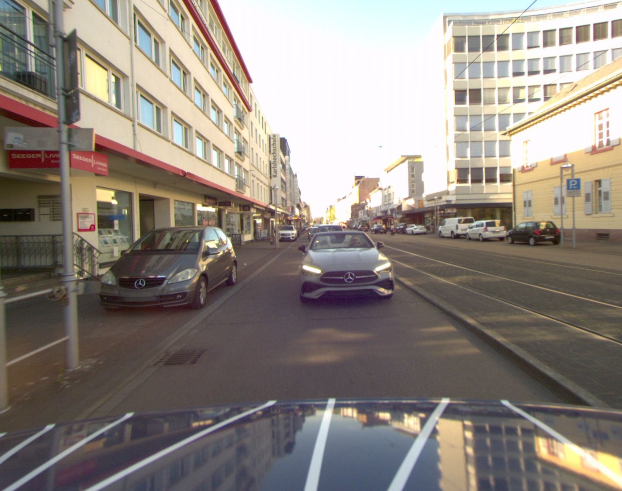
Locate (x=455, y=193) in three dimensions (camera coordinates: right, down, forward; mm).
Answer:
(17838, -6443, 40135)

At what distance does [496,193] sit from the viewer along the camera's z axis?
39331 millimetres

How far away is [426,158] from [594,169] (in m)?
31.2

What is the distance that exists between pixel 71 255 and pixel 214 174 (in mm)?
13087

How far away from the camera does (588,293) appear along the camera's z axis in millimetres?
6420

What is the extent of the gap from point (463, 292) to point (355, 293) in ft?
9.88

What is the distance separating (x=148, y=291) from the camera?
19.6 feet

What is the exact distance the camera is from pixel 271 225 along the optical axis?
46111mm

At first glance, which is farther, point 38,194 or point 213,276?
point 38,194

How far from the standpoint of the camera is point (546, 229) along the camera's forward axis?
729 inches

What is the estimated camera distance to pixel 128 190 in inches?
461

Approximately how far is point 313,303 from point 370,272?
1236mm

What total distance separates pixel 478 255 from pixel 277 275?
900 cm

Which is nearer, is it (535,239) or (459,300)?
(459,300)

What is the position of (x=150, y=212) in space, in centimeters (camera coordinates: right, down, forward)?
(-829, -176, 1808)

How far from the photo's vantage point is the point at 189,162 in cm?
1723

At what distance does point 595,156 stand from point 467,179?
2625 cm

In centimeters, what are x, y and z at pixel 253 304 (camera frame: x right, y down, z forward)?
(-123, 128, 754)

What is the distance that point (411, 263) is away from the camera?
40.4 feet

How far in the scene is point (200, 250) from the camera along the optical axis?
22.8 feet

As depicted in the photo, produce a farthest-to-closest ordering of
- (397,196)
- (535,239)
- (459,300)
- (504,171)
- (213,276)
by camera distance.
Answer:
(397,196) → (504,171) → (535,239) → (213,276) → (459,300)

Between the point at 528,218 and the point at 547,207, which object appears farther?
the point at 528,218

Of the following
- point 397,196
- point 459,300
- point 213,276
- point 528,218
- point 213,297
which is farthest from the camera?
point 397,196
